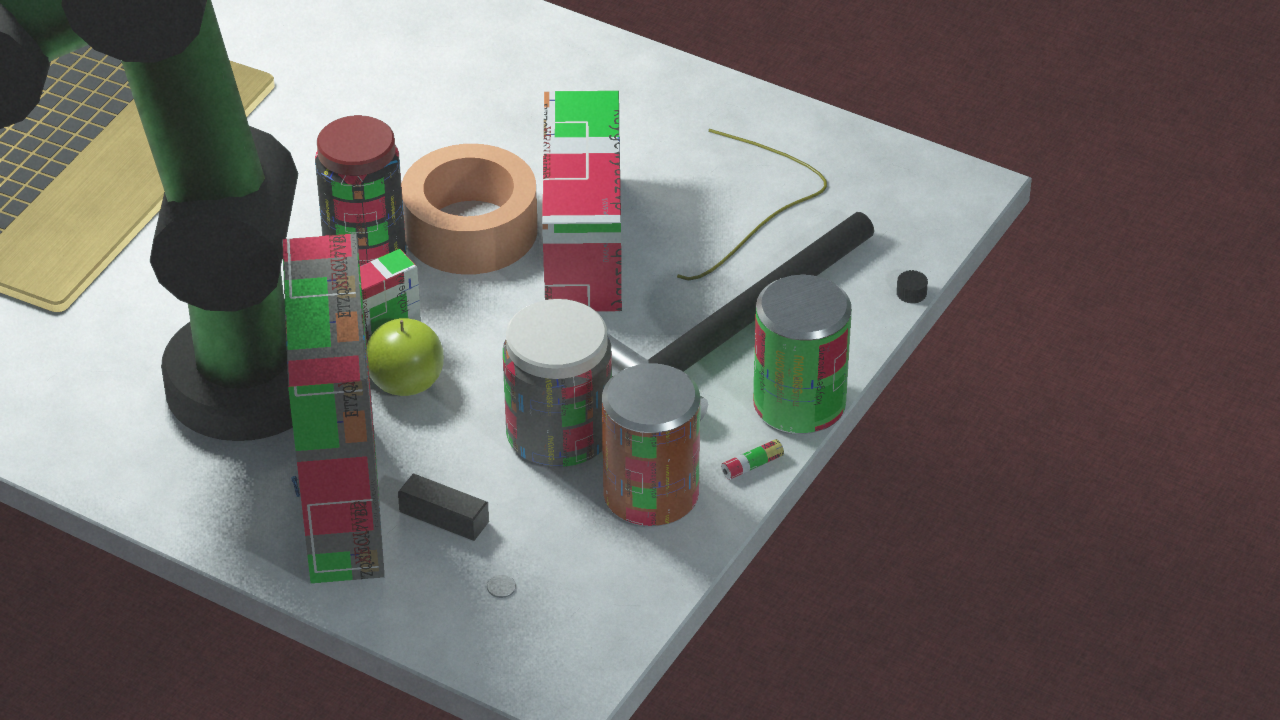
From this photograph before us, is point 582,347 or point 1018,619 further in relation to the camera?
point 1018,619

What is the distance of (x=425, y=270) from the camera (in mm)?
2573

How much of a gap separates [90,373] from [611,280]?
42.8 centimetres

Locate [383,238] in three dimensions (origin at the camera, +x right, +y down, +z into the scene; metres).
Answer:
(-0.211, -0.100, 2.529)

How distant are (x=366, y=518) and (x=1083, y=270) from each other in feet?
5.728

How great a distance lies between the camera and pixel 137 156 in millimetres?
2663

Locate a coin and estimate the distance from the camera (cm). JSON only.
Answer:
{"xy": [501, 586], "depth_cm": 231.2}

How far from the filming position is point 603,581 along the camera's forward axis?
231.9 cm

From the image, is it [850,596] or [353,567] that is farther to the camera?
[850,596]

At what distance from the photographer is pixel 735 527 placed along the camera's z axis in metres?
2.359

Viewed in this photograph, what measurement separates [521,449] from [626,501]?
0.108 m

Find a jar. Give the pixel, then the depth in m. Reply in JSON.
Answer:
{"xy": [361, 185], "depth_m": 2.482}

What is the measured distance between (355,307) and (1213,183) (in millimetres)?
1971

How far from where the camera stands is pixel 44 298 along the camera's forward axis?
2.532 meters

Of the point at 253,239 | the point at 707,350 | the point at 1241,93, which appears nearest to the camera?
the point at 253,239

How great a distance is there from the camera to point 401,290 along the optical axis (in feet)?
8.086

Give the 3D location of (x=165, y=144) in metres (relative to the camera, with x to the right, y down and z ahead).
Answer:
(-0.348, -0.158, 2.256)

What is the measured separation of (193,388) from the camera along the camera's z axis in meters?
2.421

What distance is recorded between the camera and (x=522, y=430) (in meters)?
2.385
